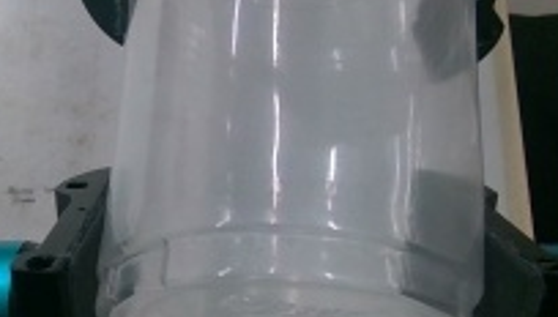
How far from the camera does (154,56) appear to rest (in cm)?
8.3

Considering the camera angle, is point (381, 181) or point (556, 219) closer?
point (381, 181)

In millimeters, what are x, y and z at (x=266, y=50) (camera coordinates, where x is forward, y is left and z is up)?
(79, 2, 14)

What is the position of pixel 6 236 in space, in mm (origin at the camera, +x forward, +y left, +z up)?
(181, 87, -25)

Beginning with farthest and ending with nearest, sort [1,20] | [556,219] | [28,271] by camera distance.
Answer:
[556,219] → [1,20] → [28,271]

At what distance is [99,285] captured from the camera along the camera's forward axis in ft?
0.271

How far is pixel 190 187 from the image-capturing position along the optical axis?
0.076m

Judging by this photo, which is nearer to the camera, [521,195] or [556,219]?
[521,195]

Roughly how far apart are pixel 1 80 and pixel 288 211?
0.530 feet

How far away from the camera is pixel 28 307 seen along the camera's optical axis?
73 mm

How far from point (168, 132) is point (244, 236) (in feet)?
0.060

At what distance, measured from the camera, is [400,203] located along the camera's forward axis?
7.7 cm

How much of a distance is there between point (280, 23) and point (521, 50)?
0.317 metres

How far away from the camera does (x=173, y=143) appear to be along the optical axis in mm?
78

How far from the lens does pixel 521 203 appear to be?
21.5cm

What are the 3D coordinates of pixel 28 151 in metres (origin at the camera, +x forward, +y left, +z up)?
(0.191, 0.084, 0.002)

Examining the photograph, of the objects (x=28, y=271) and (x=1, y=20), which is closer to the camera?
(x=28, y=271)

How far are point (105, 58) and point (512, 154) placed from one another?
148 millimetres

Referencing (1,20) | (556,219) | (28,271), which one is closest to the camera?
(28,271)

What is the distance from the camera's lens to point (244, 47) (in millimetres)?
79

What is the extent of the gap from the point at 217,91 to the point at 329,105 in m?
0.015

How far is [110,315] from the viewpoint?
8.1 cm
